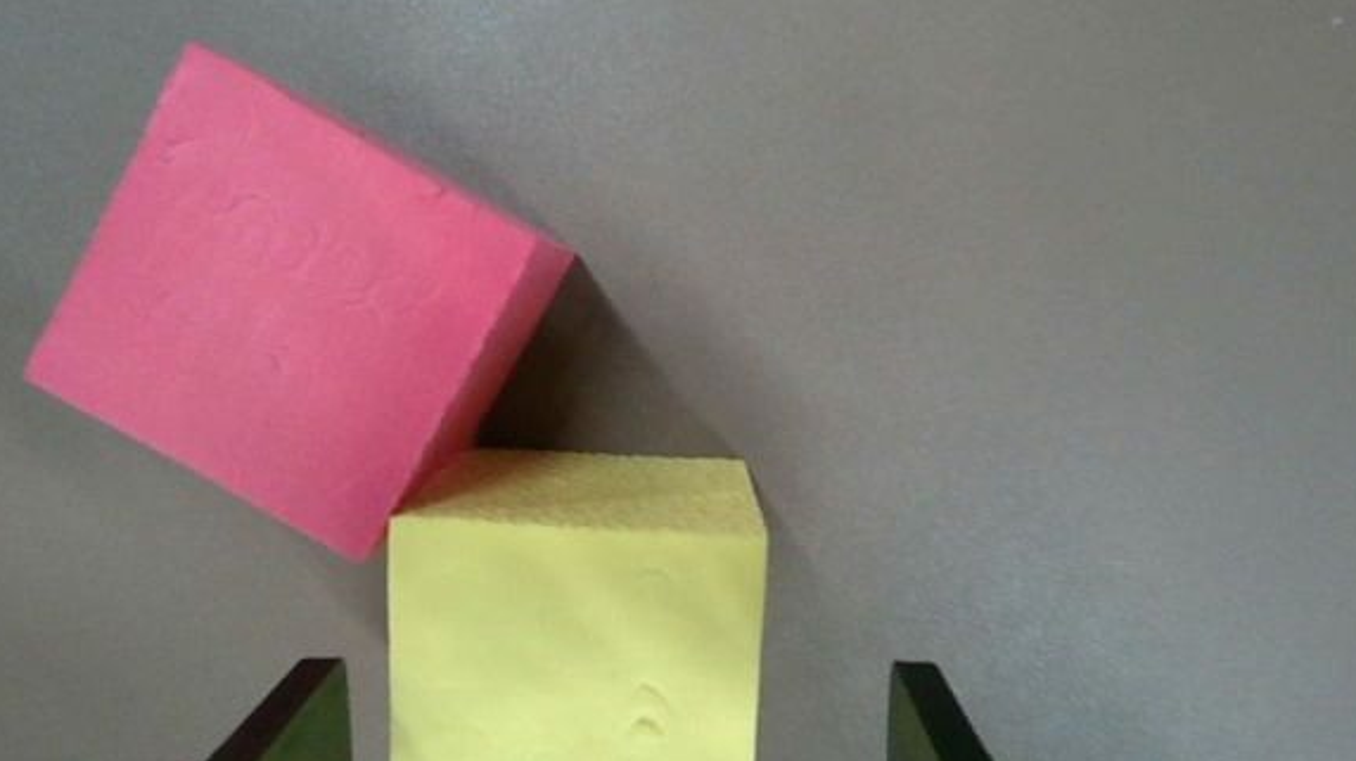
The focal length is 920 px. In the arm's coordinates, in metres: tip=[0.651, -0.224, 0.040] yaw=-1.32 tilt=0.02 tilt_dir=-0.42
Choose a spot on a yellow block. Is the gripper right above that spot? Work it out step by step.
Yellow block: at (577, 593)
Spot straight below the gripper: (618, 713)
Offset right in the picture ≈ -0.006 m
Offset up in the picture ≈ 0.026 m
Picture right, in the arm's axes = (cos(yaw), sin(yaw)) = (cos(-1.32), sin(-1.32)) = (0.248, -0.969)
Picture up, in the arm's axes = (-sin(yaw), cos(yaw)) = (0.969, 0.248)
Move = offset right × picture right + offset up × picture up = -0.006 × (0.248, -0.969) + 0.026 × (0.969, 0.248) = (0.024, 0.012) m
Target = tip + move = (0.651, -0.224) + (0.024, 0.012) = (0.675, -0.212) m
Distance to move = √(0.024² + 0.012²) = 0.027 m
Lined up (within 0.02 m)? 0.027 ≥ 0.02, so no
